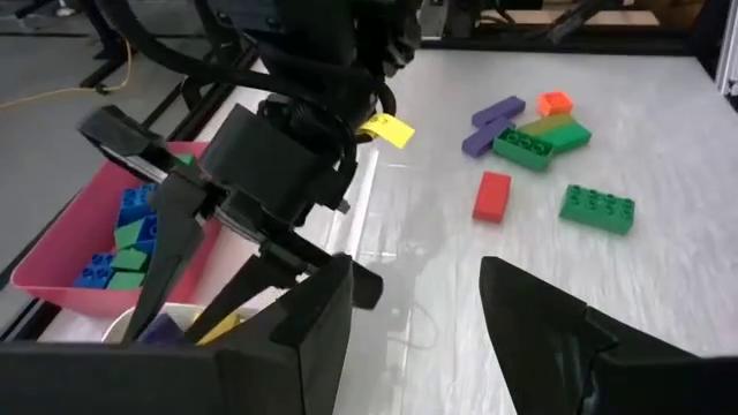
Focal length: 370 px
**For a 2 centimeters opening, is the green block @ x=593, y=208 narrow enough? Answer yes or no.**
No.

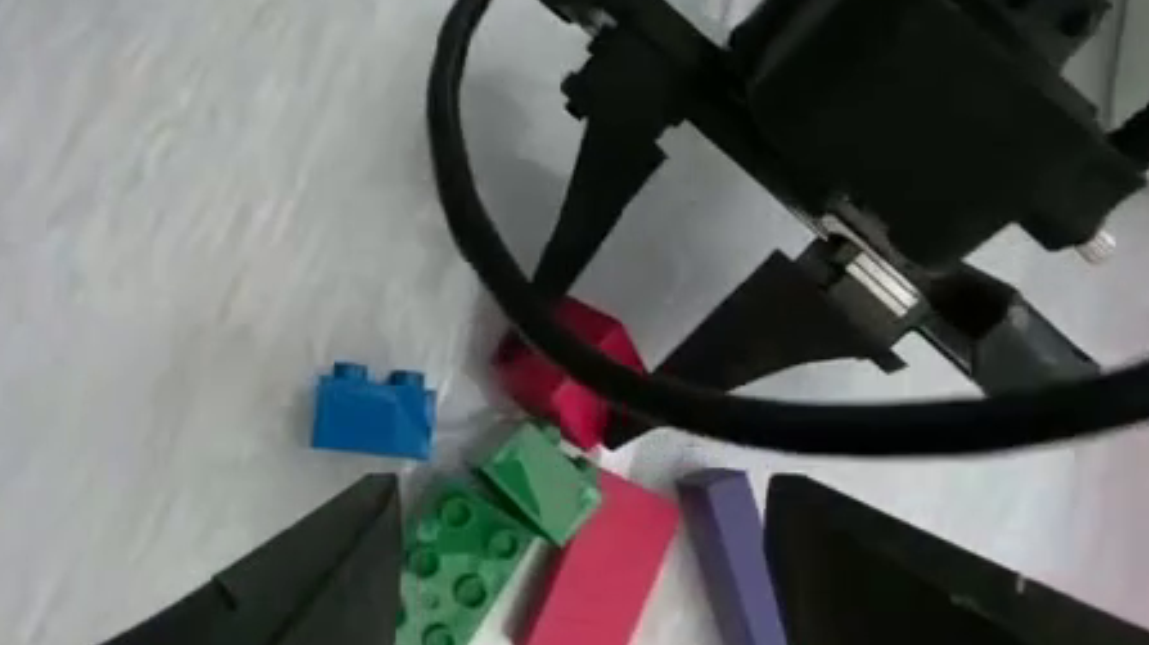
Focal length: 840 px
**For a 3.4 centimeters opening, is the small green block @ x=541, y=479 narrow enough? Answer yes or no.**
Yes.

